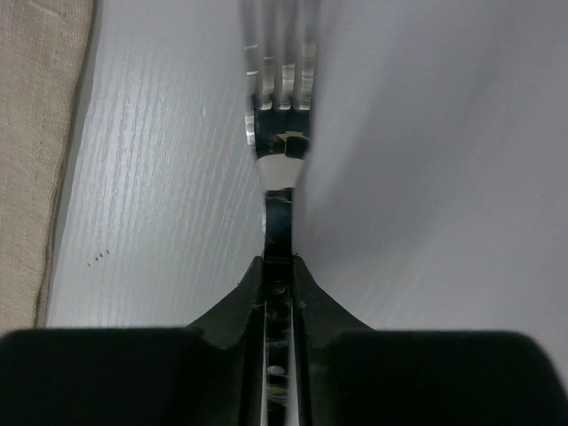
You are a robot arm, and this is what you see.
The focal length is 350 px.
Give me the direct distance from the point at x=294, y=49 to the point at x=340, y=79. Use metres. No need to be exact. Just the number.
0.02
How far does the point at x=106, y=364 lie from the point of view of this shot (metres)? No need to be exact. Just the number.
0.03
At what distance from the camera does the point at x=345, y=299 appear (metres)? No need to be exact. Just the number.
0.16
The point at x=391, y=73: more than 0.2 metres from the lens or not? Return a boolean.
False
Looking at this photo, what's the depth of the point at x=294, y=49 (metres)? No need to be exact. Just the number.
0.12
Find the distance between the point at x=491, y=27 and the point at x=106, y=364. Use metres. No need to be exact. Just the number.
0.15
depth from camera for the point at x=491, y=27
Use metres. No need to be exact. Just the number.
0.12
